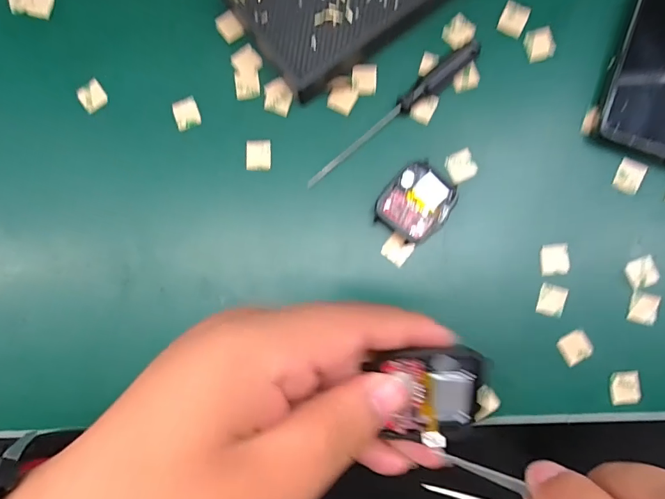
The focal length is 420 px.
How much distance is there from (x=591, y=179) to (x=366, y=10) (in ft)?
0.56

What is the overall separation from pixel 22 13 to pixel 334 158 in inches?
9.16

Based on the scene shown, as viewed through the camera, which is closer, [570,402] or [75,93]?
[570,402]

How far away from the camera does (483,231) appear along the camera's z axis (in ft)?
0.83

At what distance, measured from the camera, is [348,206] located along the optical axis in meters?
0.26

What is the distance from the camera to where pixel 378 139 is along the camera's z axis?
25.9cm

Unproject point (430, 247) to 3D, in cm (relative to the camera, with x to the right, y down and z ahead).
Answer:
(5.9, -0.1, 25.4)

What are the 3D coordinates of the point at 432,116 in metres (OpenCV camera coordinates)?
(0.063, -0.083, 0.262)

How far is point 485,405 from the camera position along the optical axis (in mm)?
244

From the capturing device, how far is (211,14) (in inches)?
10.58

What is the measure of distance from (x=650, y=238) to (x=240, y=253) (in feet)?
0.82

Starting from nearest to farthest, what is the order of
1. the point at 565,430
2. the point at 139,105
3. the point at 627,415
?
the point at 627,415 < the point at 139,105 < the point at 565,430

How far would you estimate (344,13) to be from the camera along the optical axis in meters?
0.26

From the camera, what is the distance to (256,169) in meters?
0.26

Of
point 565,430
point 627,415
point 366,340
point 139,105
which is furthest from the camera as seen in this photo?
point 565,430

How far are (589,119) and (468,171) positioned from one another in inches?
3.20

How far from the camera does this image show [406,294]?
0.25m

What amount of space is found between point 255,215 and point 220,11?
134 mm

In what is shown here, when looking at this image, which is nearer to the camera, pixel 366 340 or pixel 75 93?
pixel 366 340

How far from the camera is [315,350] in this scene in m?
0.13

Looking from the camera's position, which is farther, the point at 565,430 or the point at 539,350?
the point at 565,430

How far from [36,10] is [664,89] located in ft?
1.32

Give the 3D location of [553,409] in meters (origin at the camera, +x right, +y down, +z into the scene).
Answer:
(0.130, 0.095, 0.246)
